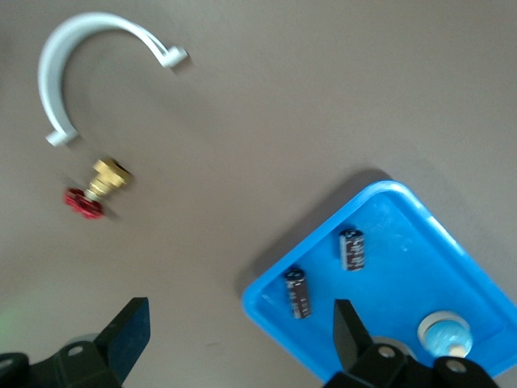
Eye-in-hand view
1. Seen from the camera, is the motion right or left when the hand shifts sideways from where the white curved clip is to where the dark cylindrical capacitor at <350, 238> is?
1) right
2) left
1) right
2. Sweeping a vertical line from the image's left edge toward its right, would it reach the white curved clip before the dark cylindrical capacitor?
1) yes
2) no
1) yes
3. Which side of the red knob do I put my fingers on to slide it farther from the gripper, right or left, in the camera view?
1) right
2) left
1) right
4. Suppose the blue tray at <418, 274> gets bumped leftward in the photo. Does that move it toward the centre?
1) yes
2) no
1) yes
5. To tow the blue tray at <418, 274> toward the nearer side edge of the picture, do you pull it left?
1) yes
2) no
2) no
